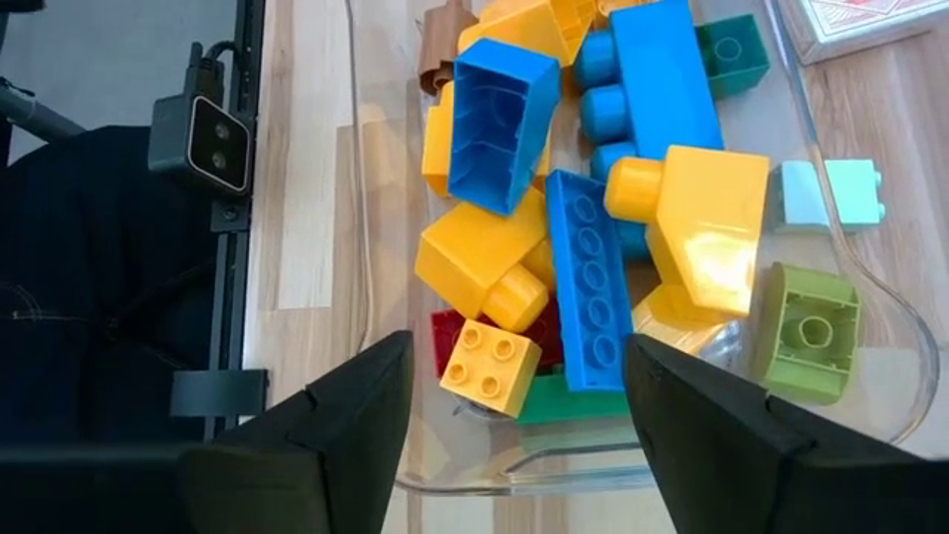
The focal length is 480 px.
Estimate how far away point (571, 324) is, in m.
0.190
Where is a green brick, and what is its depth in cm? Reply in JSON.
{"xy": [808, 327], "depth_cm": 21.2}
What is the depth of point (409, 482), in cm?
24.7
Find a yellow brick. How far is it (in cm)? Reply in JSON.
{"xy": [496, 356], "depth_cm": 20.1}
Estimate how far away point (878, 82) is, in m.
0.249
